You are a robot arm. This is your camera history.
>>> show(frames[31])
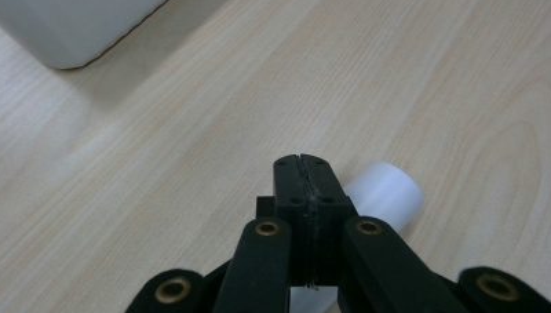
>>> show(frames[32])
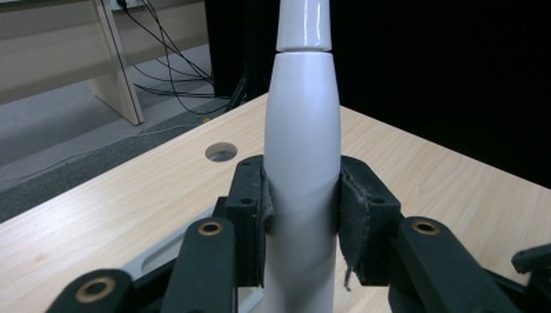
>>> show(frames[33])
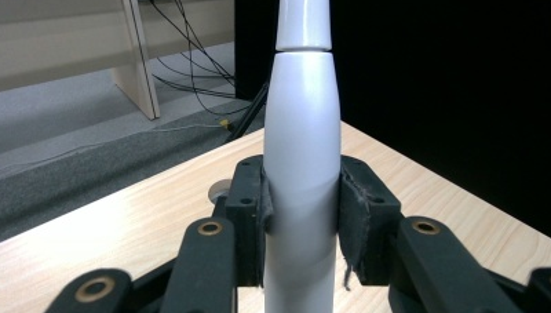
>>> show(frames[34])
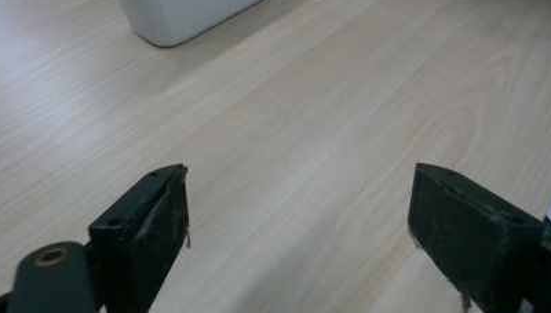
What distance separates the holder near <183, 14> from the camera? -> Approx. 24.3 cm
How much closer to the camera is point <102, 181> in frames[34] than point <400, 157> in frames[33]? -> 26.2 cm
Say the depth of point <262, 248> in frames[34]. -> Approx. 15.2 cm
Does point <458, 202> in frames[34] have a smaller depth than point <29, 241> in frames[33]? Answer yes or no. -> Yes
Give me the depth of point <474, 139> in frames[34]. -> Approx. 19.5 cm
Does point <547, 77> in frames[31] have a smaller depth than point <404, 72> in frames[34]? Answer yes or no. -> Yes
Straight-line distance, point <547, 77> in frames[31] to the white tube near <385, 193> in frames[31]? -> Approx. 12.7 cm
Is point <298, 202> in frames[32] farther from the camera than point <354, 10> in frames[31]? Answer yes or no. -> No
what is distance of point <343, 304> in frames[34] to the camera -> Approx. 13.5 cm
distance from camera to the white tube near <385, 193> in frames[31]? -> Approx. 9.8 cm
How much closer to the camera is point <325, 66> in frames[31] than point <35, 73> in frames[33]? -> 101.1 cm
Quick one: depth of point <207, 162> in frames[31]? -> Approx. 14.3 cm
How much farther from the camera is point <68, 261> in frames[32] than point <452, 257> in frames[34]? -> 23.1 cm
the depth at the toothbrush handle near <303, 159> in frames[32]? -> Approx. 8.7 cm
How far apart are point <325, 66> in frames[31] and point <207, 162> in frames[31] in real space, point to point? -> Approx. 8.3 cm
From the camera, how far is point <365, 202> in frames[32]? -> Approx. 7.4 cm
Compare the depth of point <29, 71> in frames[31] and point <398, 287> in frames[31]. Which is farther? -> Point <29, 71> in frames[31]
